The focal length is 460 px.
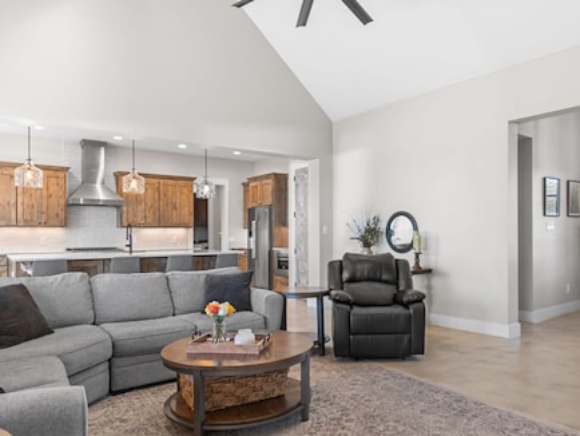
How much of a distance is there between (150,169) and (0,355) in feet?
21.3

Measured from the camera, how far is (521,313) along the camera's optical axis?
5.90 metres

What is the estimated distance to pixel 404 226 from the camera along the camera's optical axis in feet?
20.9

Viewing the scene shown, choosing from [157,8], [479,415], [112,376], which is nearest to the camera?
[479,415]

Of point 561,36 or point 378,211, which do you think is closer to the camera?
point 561,36

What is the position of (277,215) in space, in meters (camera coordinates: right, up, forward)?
(-0.22, 0.02, 9.20)

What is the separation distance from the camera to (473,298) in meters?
5.36

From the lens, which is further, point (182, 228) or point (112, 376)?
point (182, 228)

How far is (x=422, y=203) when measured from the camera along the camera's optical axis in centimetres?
607

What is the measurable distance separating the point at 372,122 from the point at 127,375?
16.1 feet

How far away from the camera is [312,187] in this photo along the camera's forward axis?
767cm

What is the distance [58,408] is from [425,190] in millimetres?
5195

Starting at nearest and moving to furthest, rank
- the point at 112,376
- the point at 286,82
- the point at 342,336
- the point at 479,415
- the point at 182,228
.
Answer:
1. the point at 479,415
2. the point at 112,376
3. the point at 342,336
4. the point at 286,82
5. the point at 182,228

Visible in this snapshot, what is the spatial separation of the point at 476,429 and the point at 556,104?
350 centimetres

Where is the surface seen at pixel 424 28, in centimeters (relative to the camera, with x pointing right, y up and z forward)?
(151, 210, 515)

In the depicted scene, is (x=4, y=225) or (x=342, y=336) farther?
(x=4, y=225)

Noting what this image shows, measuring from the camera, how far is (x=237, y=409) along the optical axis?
2802mm

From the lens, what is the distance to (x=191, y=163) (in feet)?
31.7

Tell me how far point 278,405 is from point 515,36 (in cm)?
425

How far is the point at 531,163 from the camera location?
233 inches

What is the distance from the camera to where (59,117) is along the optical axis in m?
5.46

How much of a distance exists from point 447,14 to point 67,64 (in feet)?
13.6

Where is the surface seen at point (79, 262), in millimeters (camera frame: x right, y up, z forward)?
(-2967, -660, 6961)
